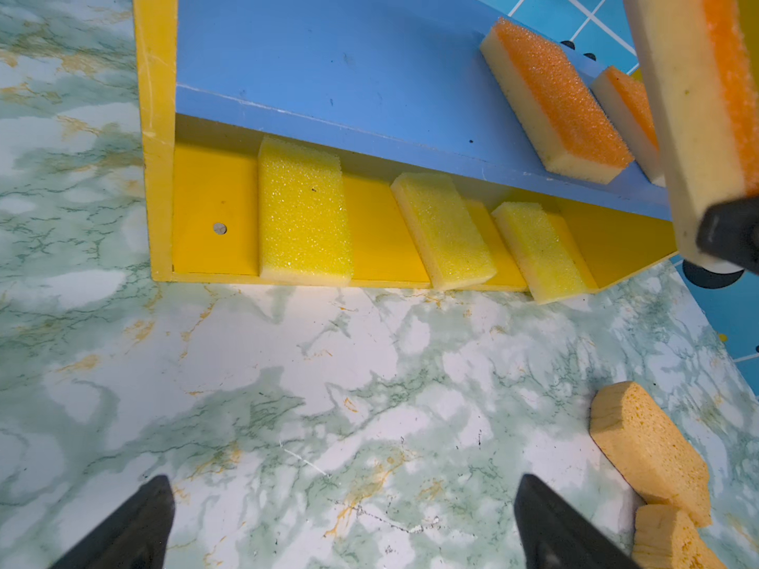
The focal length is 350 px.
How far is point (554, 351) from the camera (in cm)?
38.0
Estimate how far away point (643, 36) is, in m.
0.129
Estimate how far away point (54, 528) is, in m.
0.170
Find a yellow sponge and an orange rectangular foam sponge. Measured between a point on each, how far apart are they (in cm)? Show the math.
Yellow sponge: pixel (305, 240), depth: about 26.4 cm
Orange rectangular foam sponge: pixel (622, 97), depth: about 32.1 cm
Gap across the image: about 31.2 cm
Depth gap = 32.1 - 26.4 = 5.7 cm
Straight-line distance = sqrt(gap across the image^2 + depth gap^2) = sqrt(31.2^2 + 5.7^2) = 31.7 cm
